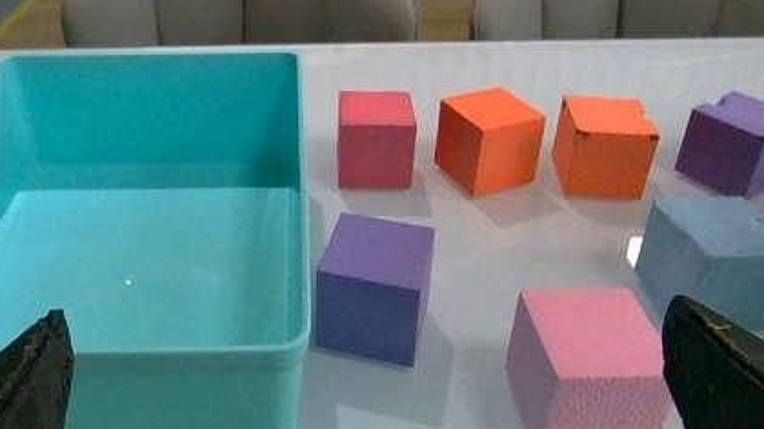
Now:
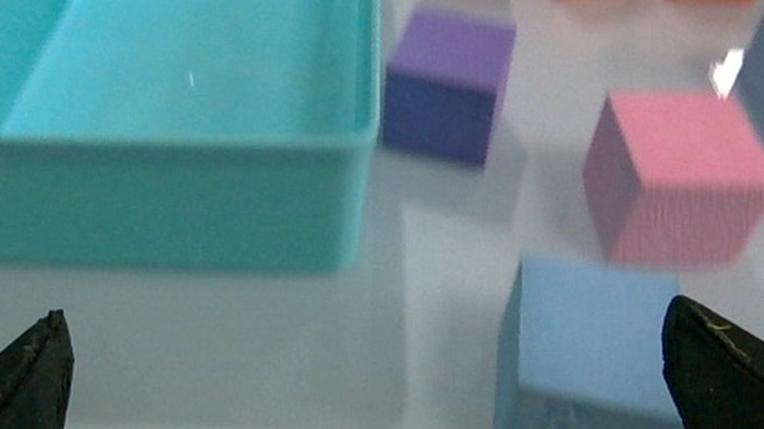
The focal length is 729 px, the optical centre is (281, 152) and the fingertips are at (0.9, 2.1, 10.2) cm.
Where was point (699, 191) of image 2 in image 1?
[611, 383]
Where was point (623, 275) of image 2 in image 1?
out of view
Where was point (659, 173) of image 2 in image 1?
[573, 367]
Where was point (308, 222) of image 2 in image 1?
out of view
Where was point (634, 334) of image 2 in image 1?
out of view
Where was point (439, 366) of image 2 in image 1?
out of view
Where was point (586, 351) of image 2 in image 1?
out of view
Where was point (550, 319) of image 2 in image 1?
out of view
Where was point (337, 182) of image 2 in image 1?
[272, 387]
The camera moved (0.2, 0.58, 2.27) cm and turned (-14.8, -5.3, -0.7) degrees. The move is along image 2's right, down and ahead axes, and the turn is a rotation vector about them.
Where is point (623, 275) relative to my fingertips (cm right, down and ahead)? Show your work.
Same point in image 1: out of view, so can't triangulate
Estimated depth ≈ 27.8 cm
Right of the camera = (x − centre x) × depth ÷ focal length = (623 − 281) × 27.8 ÷ 729 = 13.0 cm
Down from the camera = (y − centre y) × depth ÷ focal length = (275 − 152) × 27.8 ÷ 729 = 4.7 cm
From the fingertips = (right, down, depth) − fingertips = (13.0, 4.7, 27.8) − (0.9, 2.1, 10.2) = (12.1, 2.6, 17.6) cm
Would the fingertips close on that exact spot? no
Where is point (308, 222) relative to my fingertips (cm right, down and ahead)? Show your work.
Same point in image 1: out of view, so can't triangulate
Estimated depth ≈ 32.0 cm
Right of the camera = (x − centre x) × depth ÷ focal length = (308 − 281) × 32.0 ÷ 729 = 1.2 cm
Down from the camera = (y − centre y) × depth ÷ focal length = (222 − 152) × 32.0 ÷ 729 = 3.1 cm
From the fingertips = (right, down, depth) − fingertips = (1.2, 3.1, 32.0) − (0.9, 2.1, 10.2) = (0.3, 1.0, 21.8) cm
Would the fingertips close on that exact spot? no
